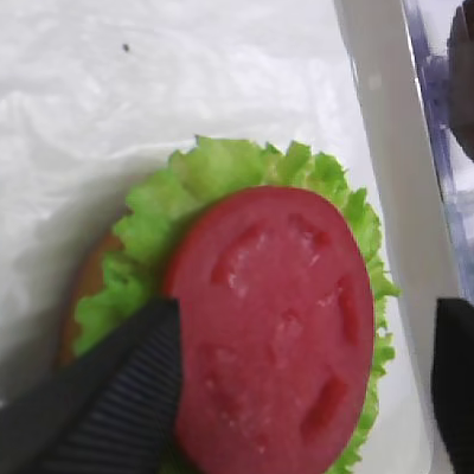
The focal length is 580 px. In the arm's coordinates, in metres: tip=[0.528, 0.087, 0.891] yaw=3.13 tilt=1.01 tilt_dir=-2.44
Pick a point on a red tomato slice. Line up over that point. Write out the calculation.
Red tomato slice: pixel (276, 339)
Spot straight below the gripper: (205, 339)
Error right in the picture: about 0.025 m
Error up in the picture: about -0.001 m
Picture right, in the arm's axes = (cos(yaw), sin(yaw)) = (cos(3.13), sin(3.13)) = (-1.000, 0.012)
Picture up, in the arm's axes = (-sin(yaw), cos(yaw)) = (-0.012, -1.000)
Move = error right * picture right + error up * picture up = 0.025 * (-1.000, 0.012) + (-0.001) * (-0.012, -1.000) = (-0.025, 0.001) m
Goal = tip + move = (0.528, 0.087) + (-0.025, 0.001) = (0.503, 0.088) m
Distance to move = sqrt((-0.025)^2 + 0.001^2) = 0.025 m
Already lined up (within 0.02 m)? 0.025 >= 0.02, so no
